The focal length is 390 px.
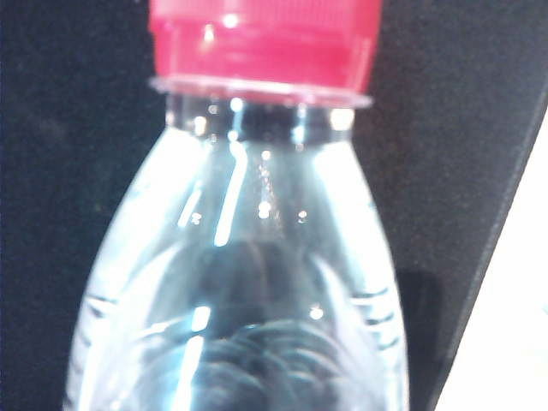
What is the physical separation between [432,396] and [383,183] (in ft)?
0.229

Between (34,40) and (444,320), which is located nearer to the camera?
(34,40)

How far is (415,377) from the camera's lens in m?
0.116

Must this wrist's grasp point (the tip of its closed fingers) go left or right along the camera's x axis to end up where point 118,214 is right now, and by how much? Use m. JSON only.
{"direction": "left", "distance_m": 0.032}

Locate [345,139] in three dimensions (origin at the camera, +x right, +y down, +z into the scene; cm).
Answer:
(1.7, -1.7, 10.1)

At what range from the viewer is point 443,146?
9.7 centimetres

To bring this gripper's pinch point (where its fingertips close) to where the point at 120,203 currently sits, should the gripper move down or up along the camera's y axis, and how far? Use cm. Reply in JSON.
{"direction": "up", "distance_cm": 3.9}

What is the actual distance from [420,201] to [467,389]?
6.6 cm

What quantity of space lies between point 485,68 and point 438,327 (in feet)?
0.229

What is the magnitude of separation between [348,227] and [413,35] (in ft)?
0.164

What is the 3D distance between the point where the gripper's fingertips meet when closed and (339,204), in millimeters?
47

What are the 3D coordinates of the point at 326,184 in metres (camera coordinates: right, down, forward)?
(0.012, -0.006, 0.105)

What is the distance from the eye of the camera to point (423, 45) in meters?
0.090

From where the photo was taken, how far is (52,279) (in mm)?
103

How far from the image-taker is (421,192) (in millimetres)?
100

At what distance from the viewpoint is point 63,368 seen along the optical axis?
11.1 cm

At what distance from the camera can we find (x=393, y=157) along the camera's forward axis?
97mm

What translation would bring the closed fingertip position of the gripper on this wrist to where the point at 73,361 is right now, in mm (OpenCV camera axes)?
(-49, 6, 15)

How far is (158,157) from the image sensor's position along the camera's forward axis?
98 mm

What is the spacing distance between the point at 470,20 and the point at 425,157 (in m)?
0.032

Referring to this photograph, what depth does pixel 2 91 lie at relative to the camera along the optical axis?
9.0 centimetres

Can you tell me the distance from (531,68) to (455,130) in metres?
0.022

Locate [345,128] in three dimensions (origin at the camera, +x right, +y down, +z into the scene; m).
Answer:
(0.017, -0.020, 0.100)
